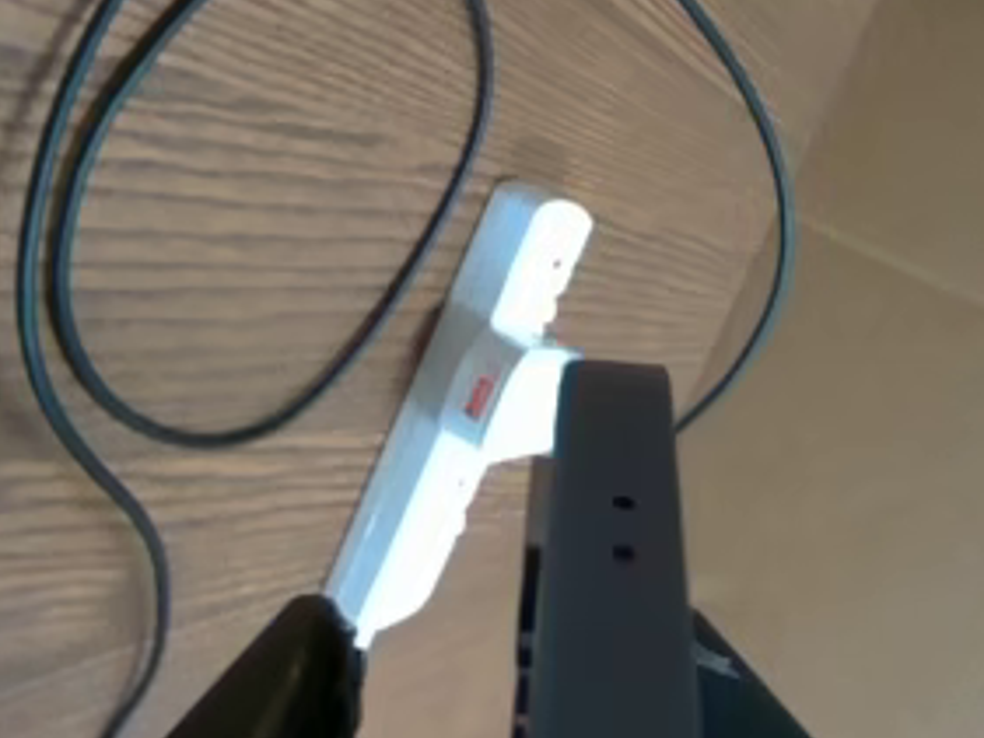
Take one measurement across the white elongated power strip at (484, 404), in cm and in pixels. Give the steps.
True size ≈ 20.7 cm
Endpoints: (392, 623), (570, 201)
Size in the image = √((570 − 392)² + (623 − 201)²) = 458 px
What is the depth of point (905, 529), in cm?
76.1
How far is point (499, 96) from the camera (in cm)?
44.8
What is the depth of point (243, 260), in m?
0.36
